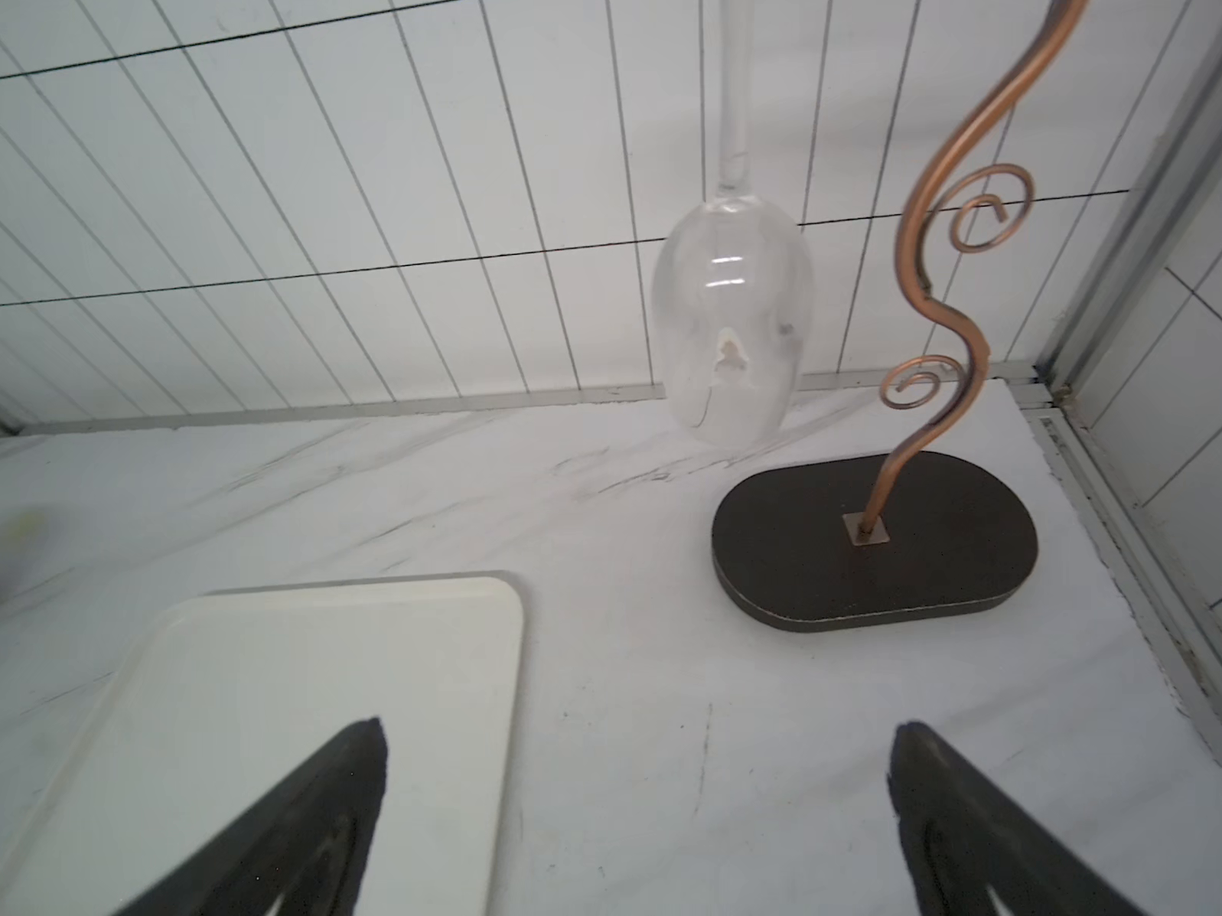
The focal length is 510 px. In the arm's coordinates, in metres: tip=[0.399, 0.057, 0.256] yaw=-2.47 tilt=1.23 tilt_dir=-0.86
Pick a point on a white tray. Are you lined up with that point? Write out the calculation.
White tray: at (255, 672)
Spot straight below the gripper: (689, 901)
Gap right in the image ≈ -0.302 m
Gap up in the image ≈ 0.120 m
Image right, in the arm's axes = (cos(yaw), sin(yaw)) = (cos(-2.47), sin(-2.47)) = (-0.783, -0.622)
Image up, in the arm's axes = (-sin(yaw), cos(yaw)) = (0.622, -0.783)
Move = gap right × image right + gap up × image up = -0.302 × (-0.783, -0.622) + 0.120 × (0.622, -0.783) = (0.311, 0.094) m
Goal = tip + move = (0.399, 0.057) + (0.311, 0.094) = (0.710, 0.151) m
Distance to move = √(0.311² + 0.094²) = 0.325 m
Lined up (within 0.02 m)? 0.325 ≥ 0.02, so no
